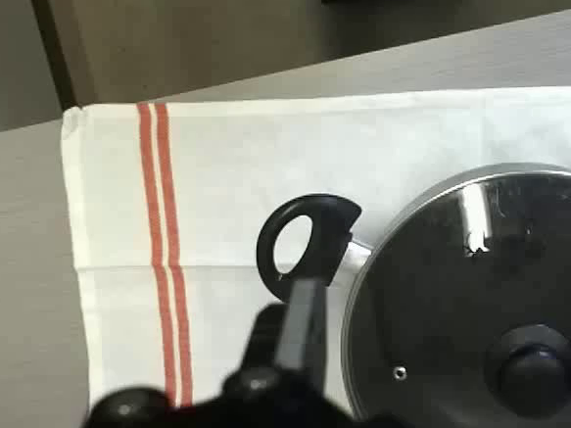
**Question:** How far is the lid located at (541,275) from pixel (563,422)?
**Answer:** About 10.5 cm apart.

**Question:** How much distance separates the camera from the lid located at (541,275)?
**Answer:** 44.8 cm or so.

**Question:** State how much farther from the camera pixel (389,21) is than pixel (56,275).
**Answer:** Pixel (389,21) is 70.6 cm farther back.

